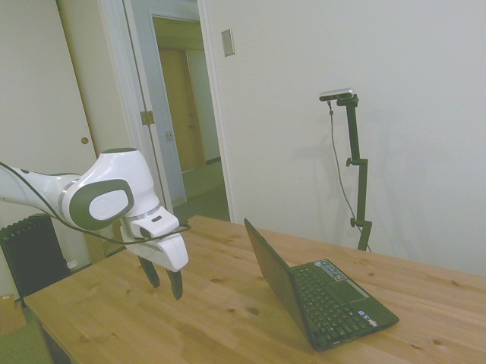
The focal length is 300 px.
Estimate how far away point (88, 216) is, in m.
0.504
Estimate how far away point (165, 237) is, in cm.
58.9
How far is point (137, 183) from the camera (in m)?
0.579
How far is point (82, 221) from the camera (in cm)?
50.5
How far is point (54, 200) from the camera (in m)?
0.542
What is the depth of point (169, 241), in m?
0.588
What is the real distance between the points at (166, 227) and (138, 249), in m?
0.138
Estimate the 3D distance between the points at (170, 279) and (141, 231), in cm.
13.2
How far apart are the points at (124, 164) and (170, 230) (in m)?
0.154
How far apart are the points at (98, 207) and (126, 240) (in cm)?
21.4
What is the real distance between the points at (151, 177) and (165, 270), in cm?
20.2
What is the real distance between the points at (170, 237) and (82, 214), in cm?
16.5
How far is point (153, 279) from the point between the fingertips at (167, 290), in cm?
4.6
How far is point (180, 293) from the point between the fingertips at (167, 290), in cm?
5.0
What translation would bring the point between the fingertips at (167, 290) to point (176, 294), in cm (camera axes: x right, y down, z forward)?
3.1, -0.7, -4.2
